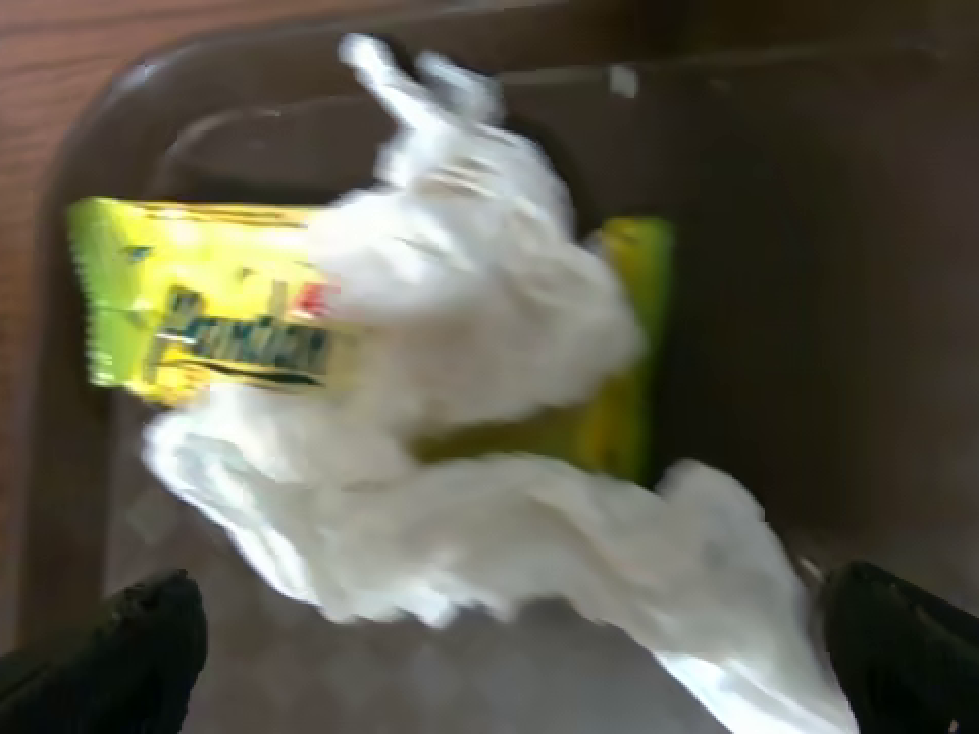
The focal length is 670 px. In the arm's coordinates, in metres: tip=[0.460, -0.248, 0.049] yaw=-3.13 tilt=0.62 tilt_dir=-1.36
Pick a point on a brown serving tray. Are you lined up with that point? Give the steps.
Brown serving tray: pixel (900, 186)
Going straight down, the gripper lands at: (522, 575)
Error right in the image ≈ 0.079 m
Error up in the image ≈ 0.081 m
Image right, in the arm's axes = (cos(yaw), sin(yaw)) = (cos(-3.13), sin(-3.13)) = (-1.000, -0.012)
Image up, in the arm's axes = (-sin(yaw), cos(yaw)) = (0.012, -1.000)
Move = error right · image right + error up · image up = 0.079 · (-1.000, -0.012) + 0.081 · (0.012, -1.000) = (-0.078, -0.082) m
Goal = tip + move = (0.460, -0.248) + (-0.078, -0.082) = (0.382, -0.330) m
Distance to move = √((-0.078)² + (-0.082)²) = 0.113 m
Lined up (within 0.02 m)? 0.113 ≥ 0.02, so no
